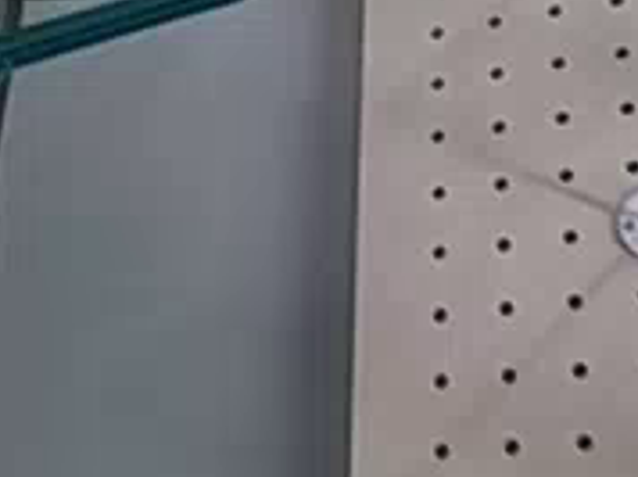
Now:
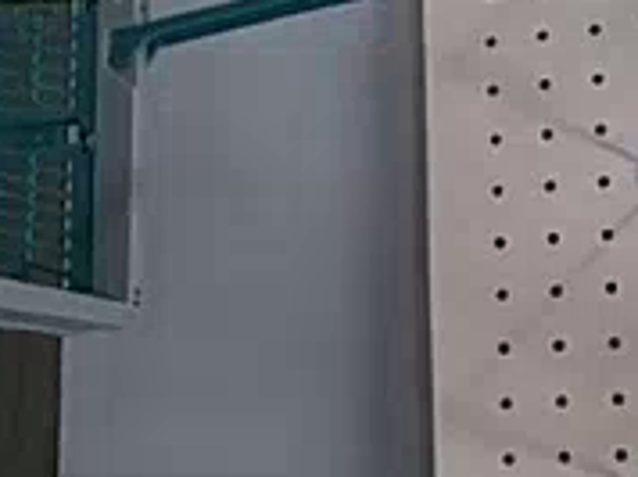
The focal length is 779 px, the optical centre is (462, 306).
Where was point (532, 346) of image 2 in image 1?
[478, 447]
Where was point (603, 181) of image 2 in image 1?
[570, 236]
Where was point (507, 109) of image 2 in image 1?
[453, 157]
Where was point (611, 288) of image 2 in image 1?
[579, 371]
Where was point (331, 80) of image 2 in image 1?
[267, 143]
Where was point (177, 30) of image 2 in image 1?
[18, 48]
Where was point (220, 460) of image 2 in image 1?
out of view
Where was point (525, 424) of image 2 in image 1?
out of view
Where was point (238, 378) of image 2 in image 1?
out of view
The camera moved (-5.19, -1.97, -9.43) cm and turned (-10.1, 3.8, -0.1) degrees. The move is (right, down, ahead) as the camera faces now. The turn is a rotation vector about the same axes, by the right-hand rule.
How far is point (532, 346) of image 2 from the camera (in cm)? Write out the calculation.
Match in image 1: (478, 447)
Lens distortion: small
With the camera's turn undone = (478, 447) rotated by (10.1, -3.8, 0.1) degrees = (426, 308)
Parallax in x = 426 - 532 = -106 px
Pixels from centre = 426 - 462 = -36 px
Depth = (focal length * move right - pixels from centre * move ahead) / parallax = (779 * (-5.19) - (-36) * (-9.43)) / (-106) = (-4043.01 - 339.48) / (-106) = -4382.49 / (-106) = 41.3 cm
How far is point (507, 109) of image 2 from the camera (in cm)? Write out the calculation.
Match in image 1: (453, 157)
Lens distortion: small
With the camera's turn undone = (453, 157) rotated by (10.1, -3.8, 0.1) degrees = (400, 7)
Parallax in x = 400 - 507 = -107 px
Pixels from centre = 400 - 462 = -62 px
Depth = (focal length * move right - pixels from centre * move ahead) / parallax = (779 * (-5.19) - (-62) * (-9.43)) / (-107) = (-4043.01 - 584.66) / (-107) = -4627.67 / (-107) = 43.2 cm
